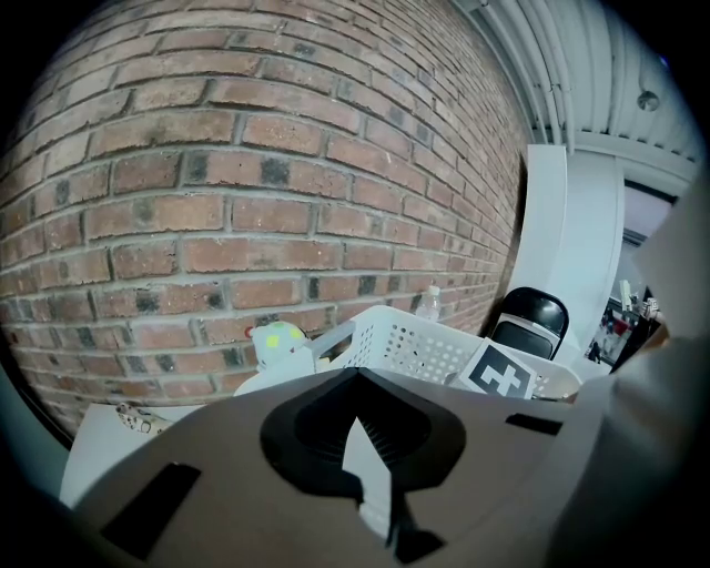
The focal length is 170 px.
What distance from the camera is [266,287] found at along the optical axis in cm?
23.8

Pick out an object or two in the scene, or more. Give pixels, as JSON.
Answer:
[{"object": "black chair", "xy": [530, 322]}]

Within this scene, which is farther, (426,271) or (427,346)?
(426,271)

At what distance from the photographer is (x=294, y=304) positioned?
10.68 inches

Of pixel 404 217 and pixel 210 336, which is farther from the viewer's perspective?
pixel 404 217

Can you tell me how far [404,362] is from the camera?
10.95 inches

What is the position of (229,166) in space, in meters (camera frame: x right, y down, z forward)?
(-0.161, -0.155, 0.157)

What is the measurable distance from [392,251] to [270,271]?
9.39 inches

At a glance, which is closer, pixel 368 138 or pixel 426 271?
pixel 368 138

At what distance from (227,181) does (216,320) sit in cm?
19.8

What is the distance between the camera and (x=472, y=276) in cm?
61.2

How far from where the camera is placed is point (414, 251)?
379 mm

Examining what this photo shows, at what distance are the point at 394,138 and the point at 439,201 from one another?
0.637ft

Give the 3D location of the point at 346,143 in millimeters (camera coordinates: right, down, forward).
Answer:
(-13, -231, 220)

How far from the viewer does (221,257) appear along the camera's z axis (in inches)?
7.53

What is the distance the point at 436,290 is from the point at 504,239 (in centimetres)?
77.0

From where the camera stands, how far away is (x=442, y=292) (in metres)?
0.511

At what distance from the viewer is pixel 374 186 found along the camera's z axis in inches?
10.70
